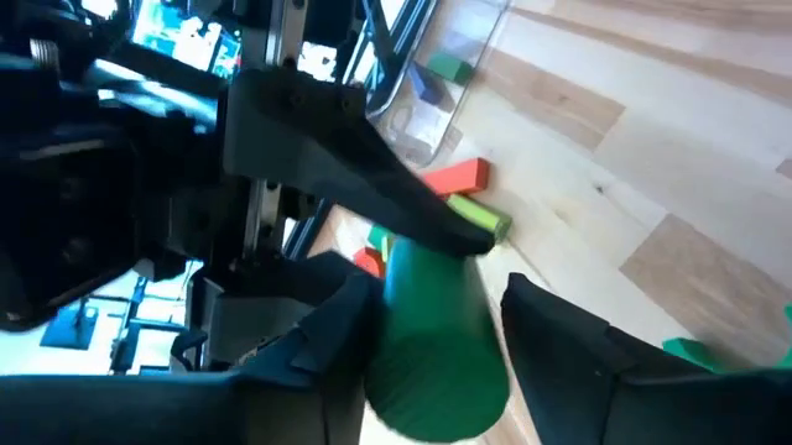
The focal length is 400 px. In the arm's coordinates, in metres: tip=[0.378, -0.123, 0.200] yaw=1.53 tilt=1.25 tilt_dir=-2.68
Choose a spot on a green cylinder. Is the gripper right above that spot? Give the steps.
Green cylinder: at (436, 372)
Where the gripper would land: (436, 295)
Offset right in the image ≈ 0.015 m
Offset up in the image ≈ -0.026 m
Image right, in the arm's axes = (cos(yaw), sin(yaw)) = (cos(1.53), sin(1.53)) = (0.041, 0.999)
Image up, in the arm's axes = (-sin(yaw), cos(yaw)) = (-0.999, 0.041)
Move = offset right × image right + offset up × image up = 0.015 × (0.041, 0.999) + (-0.026) × (-0.999, 0.041) = (0.027, 0.014) m
Goal = tip + move = (0.378, -0.123) + (0.027, 0.014) = (0.405, -0.109) m
Length of the move = √(0.027² + 0.014²) = 0.030 m
Lined up (within 0.02 m)? 0.030 ≥ 0.02, so no
